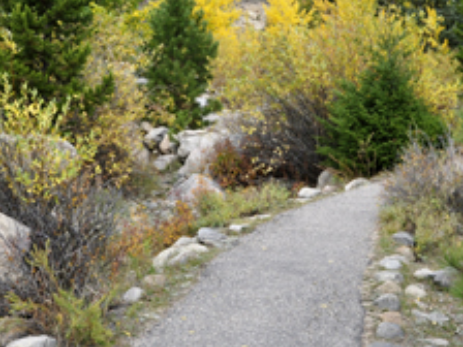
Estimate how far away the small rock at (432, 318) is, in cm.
461.3
